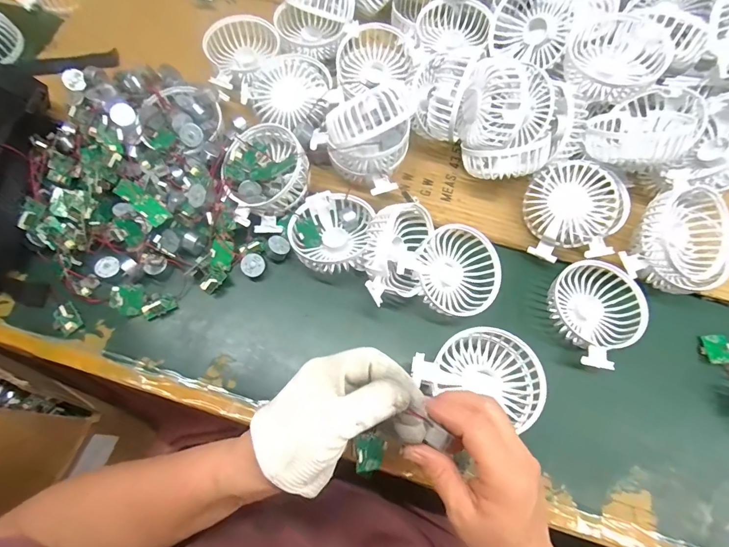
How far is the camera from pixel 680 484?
0.349m

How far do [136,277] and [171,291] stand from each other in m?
0.034

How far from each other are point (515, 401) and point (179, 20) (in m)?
0.609

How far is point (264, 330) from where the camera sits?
15.28 inches

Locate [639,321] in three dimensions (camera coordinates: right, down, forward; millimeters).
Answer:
(267, 47, 381)

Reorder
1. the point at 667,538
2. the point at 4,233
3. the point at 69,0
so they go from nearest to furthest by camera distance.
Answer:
the point at 667,538
the point at 4,233
the point at 69,0

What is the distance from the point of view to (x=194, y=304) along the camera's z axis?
0.391 meters

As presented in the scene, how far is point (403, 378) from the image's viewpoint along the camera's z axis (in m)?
0.236

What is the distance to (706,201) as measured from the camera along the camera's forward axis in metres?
0.390

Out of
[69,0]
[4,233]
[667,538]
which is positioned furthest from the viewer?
[69,0]

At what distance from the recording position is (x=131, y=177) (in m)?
0.416

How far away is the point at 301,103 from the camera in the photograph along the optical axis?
1.390 feet

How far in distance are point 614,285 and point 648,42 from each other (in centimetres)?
25.0

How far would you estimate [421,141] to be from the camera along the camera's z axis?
1.529 ft

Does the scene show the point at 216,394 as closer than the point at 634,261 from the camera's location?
Yes

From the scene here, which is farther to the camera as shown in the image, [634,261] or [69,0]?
[69,0]

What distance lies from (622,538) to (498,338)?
0.195 metres

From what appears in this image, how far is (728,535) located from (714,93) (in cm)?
42.0

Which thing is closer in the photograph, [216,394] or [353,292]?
[216,394]

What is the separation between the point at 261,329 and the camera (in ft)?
1.274

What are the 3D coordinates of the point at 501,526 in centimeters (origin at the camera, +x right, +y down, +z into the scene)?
(7.7, 14.2, 22.0)

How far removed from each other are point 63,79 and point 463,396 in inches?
21.58

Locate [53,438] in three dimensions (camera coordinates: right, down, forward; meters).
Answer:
(-0.327, 0.174, 0.411)
